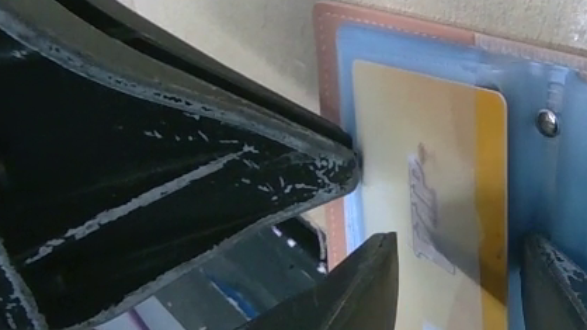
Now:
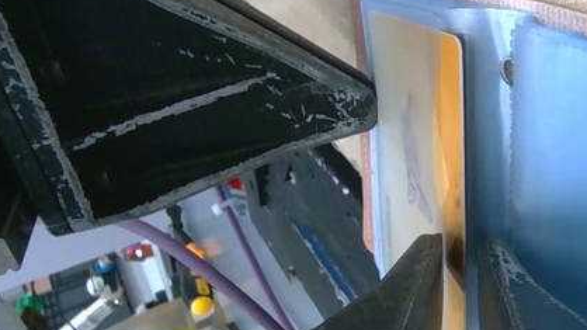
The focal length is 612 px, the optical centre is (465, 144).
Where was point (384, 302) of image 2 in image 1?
on the gripper
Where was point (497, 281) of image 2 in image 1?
on the gripper
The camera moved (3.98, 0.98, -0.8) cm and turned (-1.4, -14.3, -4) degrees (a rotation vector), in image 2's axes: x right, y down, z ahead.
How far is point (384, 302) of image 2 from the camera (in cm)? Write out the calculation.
Match in image 1: it moves with the camera, so can't triangulate
Depth: about 9.5 cm
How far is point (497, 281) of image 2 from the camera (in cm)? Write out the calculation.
Match in image 1: it moves with the camera, so can't triangulate
Depth: about 10.6 cm
